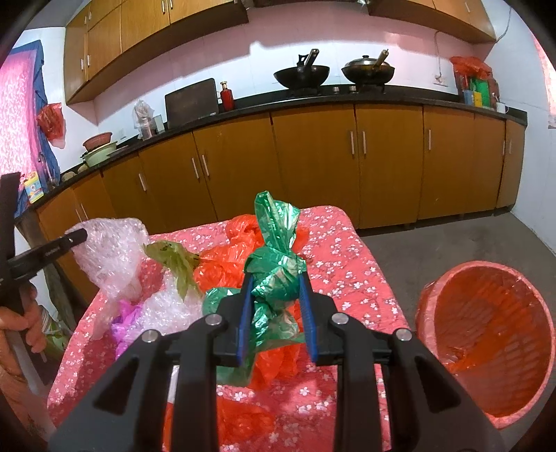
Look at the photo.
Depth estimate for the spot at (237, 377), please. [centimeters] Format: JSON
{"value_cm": 9.2}
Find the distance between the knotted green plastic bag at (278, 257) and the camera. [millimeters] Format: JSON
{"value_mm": 123}
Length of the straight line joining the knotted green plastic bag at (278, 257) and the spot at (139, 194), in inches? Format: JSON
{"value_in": 50.8}
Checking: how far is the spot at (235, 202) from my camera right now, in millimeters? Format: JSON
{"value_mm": 1079}
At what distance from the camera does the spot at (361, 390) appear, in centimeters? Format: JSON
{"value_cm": 4.4}
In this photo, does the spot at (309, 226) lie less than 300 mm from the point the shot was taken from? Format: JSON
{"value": false}
